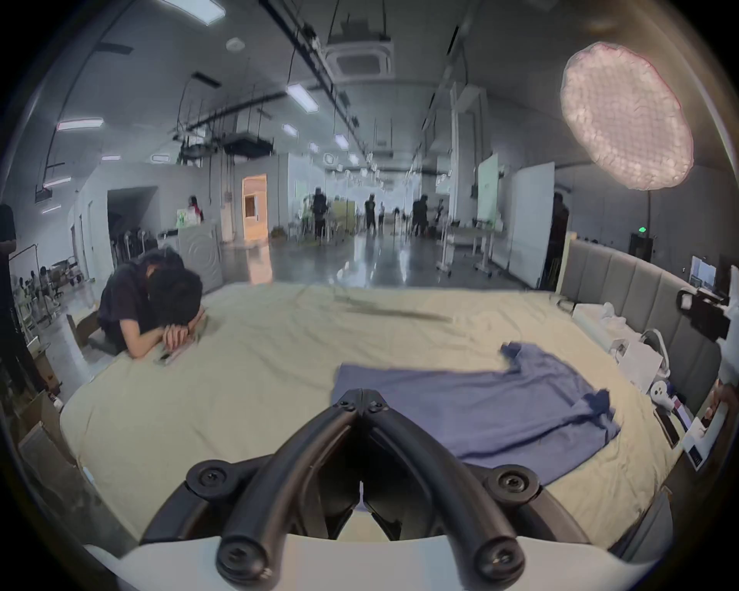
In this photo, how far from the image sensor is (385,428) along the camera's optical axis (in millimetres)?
71

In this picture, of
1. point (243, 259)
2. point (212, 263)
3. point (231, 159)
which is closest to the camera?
point (212, 263)

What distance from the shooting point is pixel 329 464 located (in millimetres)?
66

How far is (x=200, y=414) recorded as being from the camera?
310 mm

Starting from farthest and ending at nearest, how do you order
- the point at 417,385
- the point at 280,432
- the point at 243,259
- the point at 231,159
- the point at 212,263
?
the point at 231,159 > the point at 243,259 > the point at 212,263 > the point at 417,385 > the point at 280,432

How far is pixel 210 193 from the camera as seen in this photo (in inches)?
216.30

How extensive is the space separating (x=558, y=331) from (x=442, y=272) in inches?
106.95

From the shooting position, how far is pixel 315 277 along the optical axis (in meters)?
2.973

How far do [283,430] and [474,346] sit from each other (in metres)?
0.536

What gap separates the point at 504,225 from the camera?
3457 millimetres

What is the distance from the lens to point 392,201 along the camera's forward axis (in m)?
6.659

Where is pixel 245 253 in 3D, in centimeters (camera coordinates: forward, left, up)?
(464.5, 296.5, 102.8)

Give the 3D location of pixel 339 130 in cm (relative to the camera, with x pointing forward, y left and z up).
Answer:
(593.3, 100.4, 557.9)

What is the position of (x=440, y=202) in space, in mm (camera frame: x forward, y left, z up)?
(6339, -2261, 3003)

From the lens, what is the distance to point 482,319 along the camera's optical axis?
0.745 m

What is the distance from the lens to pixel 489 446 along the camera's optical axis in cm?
28.7

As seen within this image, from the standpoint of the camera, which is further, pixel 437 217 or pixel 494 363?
pixel 437 217

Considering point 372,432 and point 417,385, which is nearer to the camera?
point 372,432

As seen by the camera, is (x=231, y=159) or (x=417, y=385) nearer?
(x=417, y=385)

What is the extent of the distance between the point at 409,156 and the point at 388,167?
0.819 metres

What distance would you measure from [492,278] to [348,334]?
311.8 centimetres

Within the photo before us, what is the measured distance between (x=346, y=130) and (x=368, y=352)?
25.867ft

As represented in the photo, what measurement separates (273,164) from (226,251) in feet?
10.915
